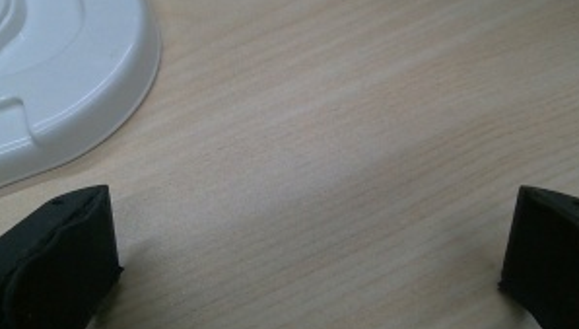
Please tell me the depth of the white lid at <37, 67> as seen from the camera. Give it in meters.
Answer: 0.110
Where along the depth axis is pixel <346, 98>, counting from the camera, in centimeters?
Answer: 12.5
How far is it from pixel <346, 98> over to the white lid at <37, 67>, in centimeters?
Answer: 8.5
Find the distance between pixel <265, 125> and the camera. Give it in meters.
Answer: 0.120
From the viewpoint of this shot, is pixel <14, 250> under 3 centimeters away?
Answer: no
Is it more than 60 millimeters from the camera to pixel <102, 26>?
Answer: yes
